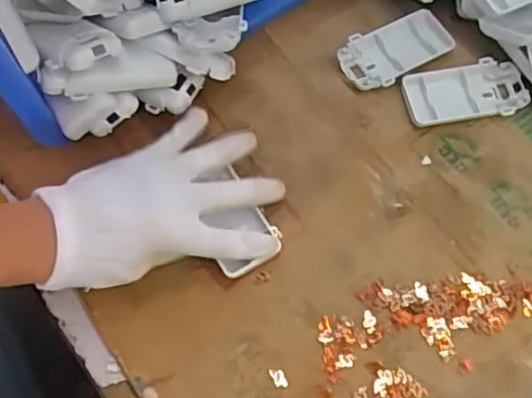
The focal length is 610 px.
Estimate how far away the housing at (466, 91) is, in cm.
49.2
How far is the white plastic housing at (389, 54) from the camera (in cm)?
50.7
